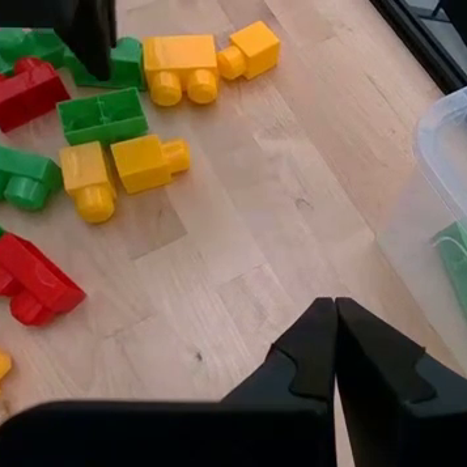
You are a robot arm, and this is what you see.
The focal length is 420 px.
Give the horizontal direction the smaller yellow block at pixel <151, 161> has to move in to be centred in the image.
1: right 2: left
1
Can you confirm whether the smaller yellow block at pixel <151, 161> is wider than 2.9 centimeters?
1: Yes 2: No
1
